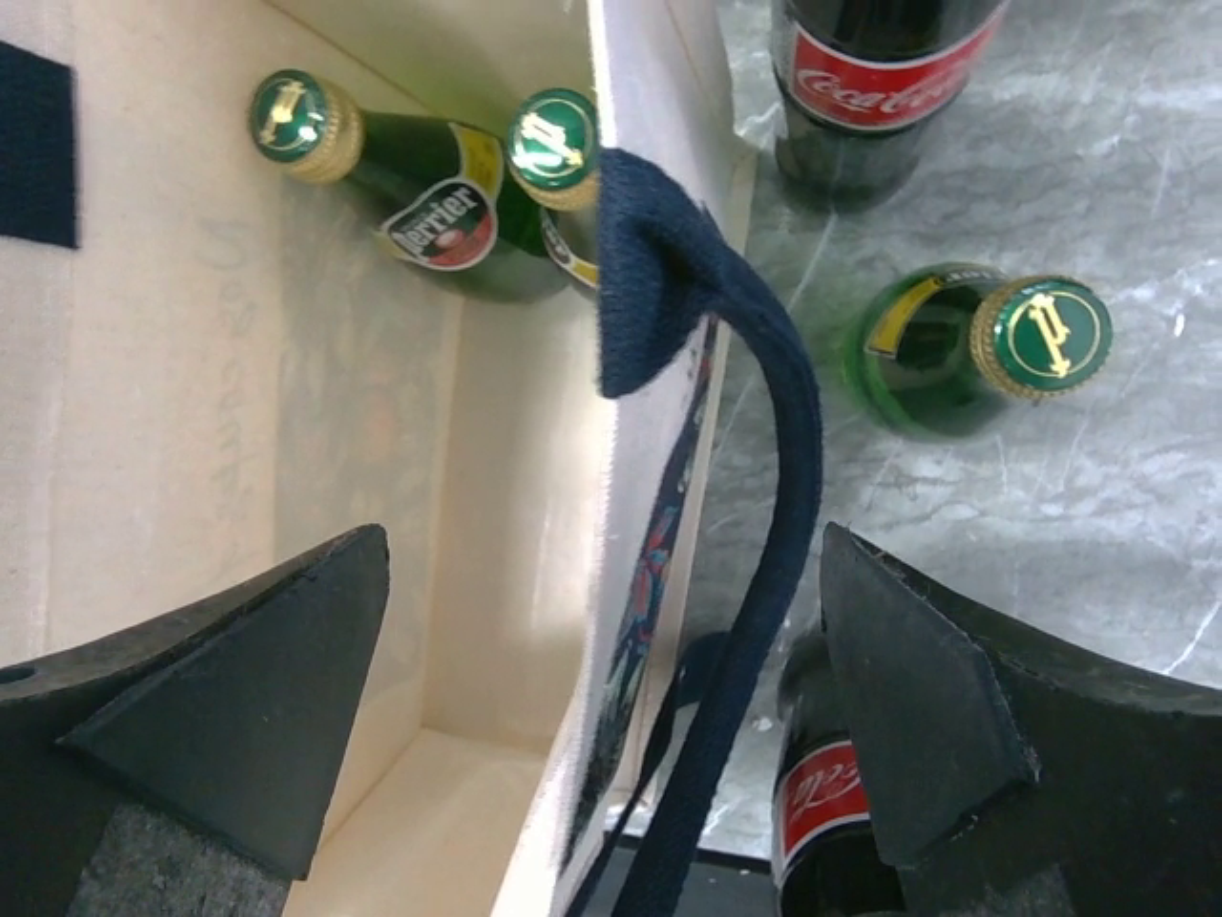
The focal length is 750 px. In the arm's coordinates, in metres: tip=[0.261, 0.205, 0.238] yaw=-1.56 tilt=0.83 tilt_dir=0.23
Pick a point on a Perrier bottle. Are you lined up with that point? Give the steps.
Perrier bottle: pixel (426, 180)
Spot straight below the gripper: (728, 459)
Offset right in the picture: about -0.085 m
Offset up in the picture: about 0.103 m
Picture right, in the arm's axes = (cos(yaw), sin(yaw)) = (cos(-1.56), sin(-1.56)) = (0.011, -1.000)
Picture up, in the arm's axes = (-sin(yaw), cos(yaw)) = (1.000, 0.011)
Move = offset right * picture right + offset up * picture up = -0.085 * (0.011, -1.000) + 0.103 * (1.000, 0.011) = (0.102, 0.086) m
New position = tip + move = (0.261, 0.205) + (0.102, 0.086) = (0.363, 0.291) m
Length of the move = sqrt(0.102^2 + 0.086^2) = 0.133 m
Lined up (within 0.02 m)? 0.133 >= 0.02, so no
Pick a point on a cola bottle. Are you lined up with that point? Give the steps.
Cola bottle: pixel (867, 67)
Spot straight below the gripper: (728, 459)
Offset right in the picture: about 0.054 m
Offset up in the picture: about 0.115 m
Picture right, in the arm's axes = (cos(yaw), sin(yaw)) = (cos(-1.56), sin(-1.56)) = (0.011, -1.000)
Picture up, in the arm's axes = (-sin(yaw), cos(yaw)) = (1.000, 0.011)
Move = offset right * picture right + offset up * picture up = 0.054 * (0.011, -1.000) + 0.115 * (1.000, 0.011) = (0.116, -0.053) m
New position = tip + move = (0.261, 0.205) + (0.116, -0.053) = (0.377, 0.152) m
Length of the move = sqrt(0.116^2 + (-0.053)^2) = 0.128 m
Lined up (within 0.02 m)? 0.128 >= 0.02, so no
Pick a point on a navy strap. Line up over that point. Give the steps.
Navy strap: pixel (669, 268)
Spot straight below the gripper: (728, 459)
Offset right in the picture: about 0.018 m (measured in the arm's xy plane; from this camera angle, the point appears left of the landing spot)
Offset up in the picture: about 0.051 m
Picture right, in the arm's axes = (cos(yaw), sin(yaw)) = (cos(-1.56), sin(-1.56)) = (0.011, -1.000)
Picture up, in the arm's axes = (-sin(yaw), cos(yaw)) = (1.000, 0.011)
Move = offset right * picture right + offset up * picture up = 0.018 * (0.011, -1.000) + 0.051 * (1.000, 0.011) = (0.051, -0.017) m
New position = tip + move = (0.261, 0.205) + (0.051, -0.017) = (0.312, 0.188) m
Length of the move = sqrt(0.051^2 + (-0.017)^2) = 0.054 m
Lined up before the move (within 0.02 m)? 0.054 >= 0.02, so no
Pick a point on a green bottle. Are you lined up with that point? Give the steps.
Green bottle: pixel (961, 342)
Spot straight below the gripper: (728, 459)
Offset right in the picture: about 0.079 m
Offset up in the picture: about 0.044 m
Picture right, in the arm's axes = (cos(yaw), sin(yaw)) = (cos(-1.56), sin(-1.56)) = (0.011, -1.000)
Picture up, in the arm's axes = (-sin(yaw), cos(yaw)) = (1.000, 0.011)
Move = offset right * picture right + offset up * picture up = 0.079 * (0.011, -1.000) + 0.044 * (1.000, 0.011) = (0.045, -0.079) m
New position = tip + move = (0.261, 0.205) + (0.045, -0.079) = (0.306, 0.126) m
Length of the move = sqrt(0.045^2 + (-0.079)^2) = 0.091 m
Lined up (within 0.02 m)? 0.091 >= 0.02, so no
